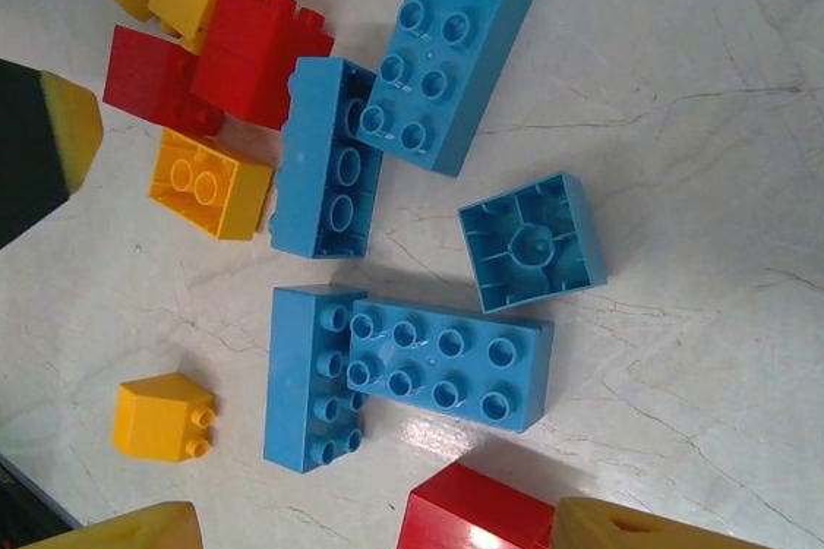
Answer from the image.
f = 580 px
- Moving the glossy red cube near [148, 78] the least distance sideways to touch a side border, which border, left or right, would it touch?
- left
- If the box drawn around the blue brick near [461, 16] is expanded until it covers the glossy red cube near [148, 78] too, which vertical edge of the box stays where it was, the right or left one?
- right
